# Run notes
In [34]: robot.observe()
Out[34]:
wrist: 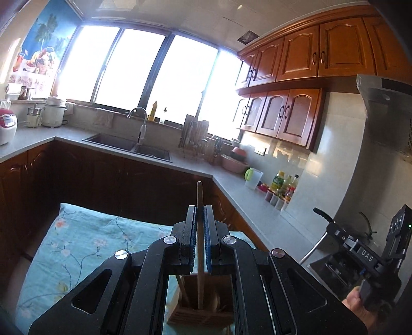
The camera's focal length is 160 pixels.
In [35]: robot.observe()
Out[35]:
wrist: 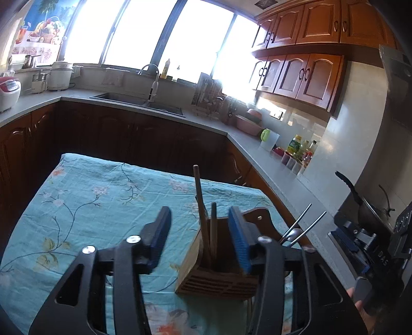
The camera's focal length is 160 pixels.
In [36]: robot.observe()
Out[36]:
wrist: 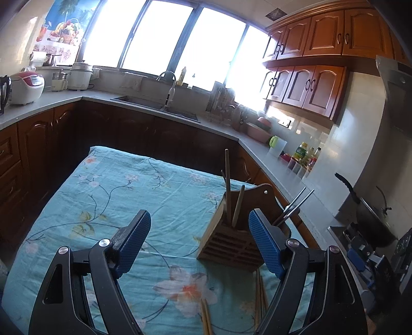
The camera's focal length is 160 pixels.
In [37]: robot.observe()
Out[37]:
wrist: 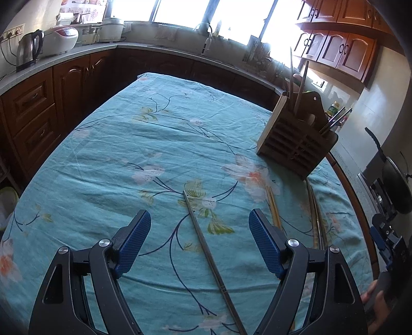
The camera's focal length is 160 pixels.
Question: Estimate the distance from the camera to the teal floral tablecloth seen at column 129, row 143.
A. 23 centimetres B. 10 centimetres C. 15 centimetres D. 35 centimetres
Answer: A

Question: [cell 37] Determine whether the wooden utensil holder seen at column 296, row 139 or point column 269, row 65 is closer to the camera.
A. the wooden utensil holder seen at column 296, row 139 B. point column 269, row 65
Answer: A

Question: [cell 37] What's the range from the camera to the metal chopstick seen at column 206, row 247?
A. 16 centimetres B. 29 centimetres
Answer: A

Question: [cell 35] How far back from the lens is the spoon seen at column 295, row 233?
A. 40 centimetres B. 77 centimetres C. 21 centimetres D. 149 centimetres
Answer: C

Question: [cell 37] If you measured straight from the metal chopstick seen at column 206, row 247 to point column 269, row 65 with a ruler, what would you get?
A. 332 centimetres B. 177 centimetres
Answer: B

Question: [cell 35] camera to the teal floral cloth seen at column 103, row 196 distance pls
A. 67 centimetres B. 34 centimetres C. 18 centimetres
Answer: B

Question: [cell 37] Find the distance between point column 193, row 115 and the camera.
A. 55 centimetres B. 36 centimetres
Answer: B

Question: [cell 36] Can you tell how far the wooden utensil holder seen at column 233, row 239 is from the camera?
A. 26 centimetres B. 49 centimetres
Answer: A

